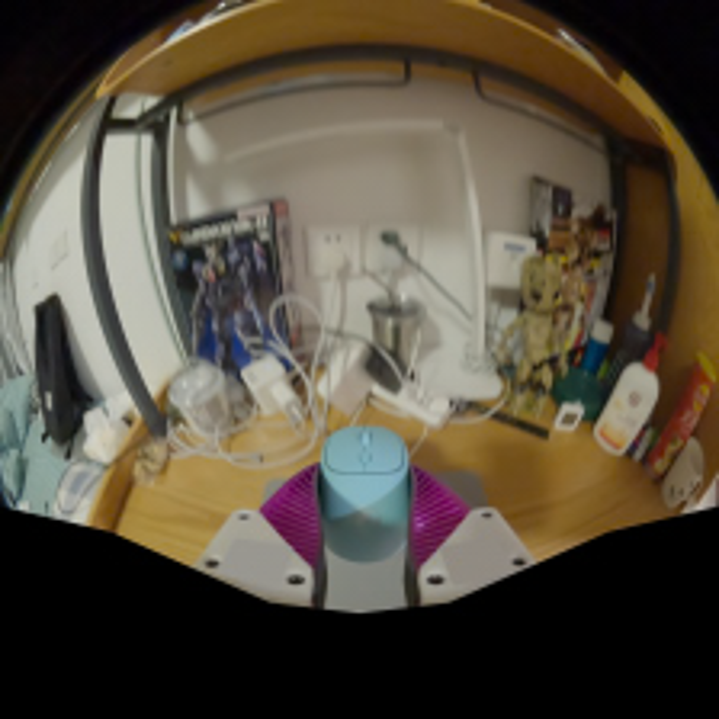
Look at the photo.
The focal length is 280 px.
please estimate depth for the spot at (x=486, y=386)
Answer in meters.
0.432 m from the camera.
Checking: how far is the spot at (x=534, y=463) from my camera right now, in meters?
Roughly 0.308 m from the viewpoint.
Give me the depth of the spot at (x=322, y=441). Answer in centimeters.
It's 37.4 cm away.
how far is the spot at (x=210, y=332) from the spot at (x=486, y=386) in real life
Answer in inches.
About 18.5 in.
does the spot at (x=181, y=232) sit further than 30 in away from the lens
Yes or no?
No.
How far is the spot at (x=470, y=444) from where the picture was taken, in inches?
About 13.9 in.
